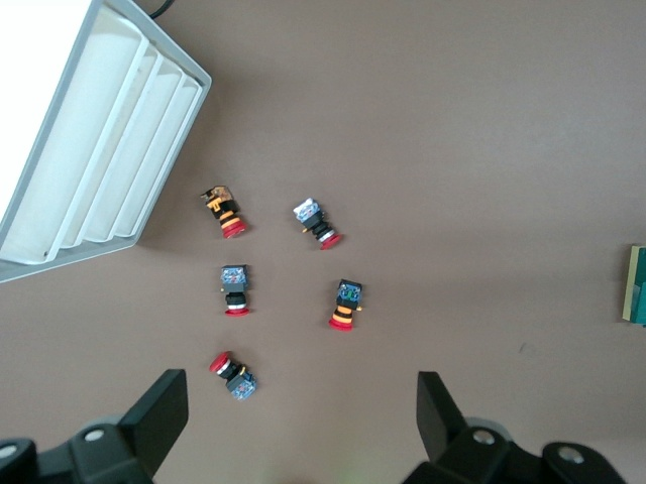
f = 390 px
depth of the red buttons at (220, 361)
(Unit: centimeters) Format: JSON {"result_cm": 62.3}
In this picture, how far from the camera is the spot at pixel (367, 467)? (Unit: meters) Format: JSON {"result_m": 0.672}
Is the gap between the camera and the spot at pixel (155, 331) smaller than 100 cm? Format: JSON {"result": true}
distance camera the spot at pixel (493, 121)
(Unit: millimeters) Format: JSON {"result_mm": 590}
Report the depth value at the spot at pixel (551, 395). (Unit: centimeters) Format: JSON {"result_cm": 65.3}
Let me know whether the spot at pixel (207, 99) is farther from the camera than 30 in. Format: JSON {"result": false}
